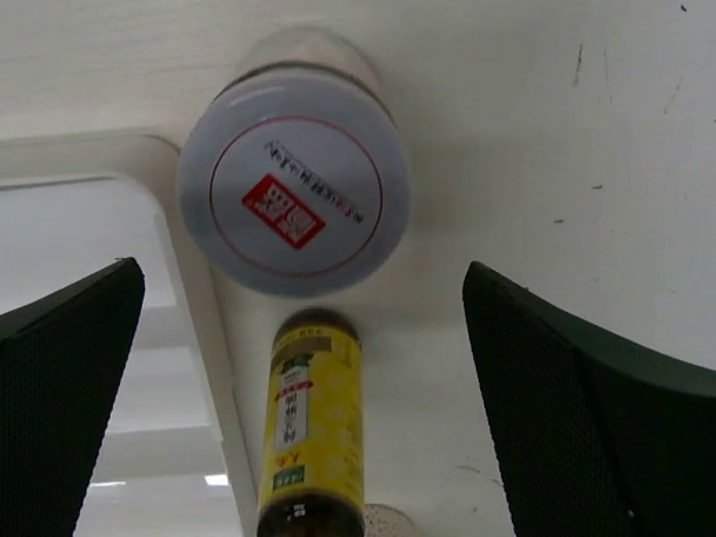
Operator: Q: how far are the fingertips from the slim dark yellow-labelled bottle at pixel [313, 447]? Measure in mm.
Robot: 79
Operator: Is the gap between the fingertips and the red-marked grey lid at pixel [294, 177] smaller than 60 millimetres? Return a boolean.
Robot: true
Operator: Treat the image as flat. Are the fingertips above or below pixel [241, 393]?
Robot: above
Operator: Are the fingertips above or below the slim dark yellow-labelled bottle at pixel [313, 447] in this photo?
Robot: above
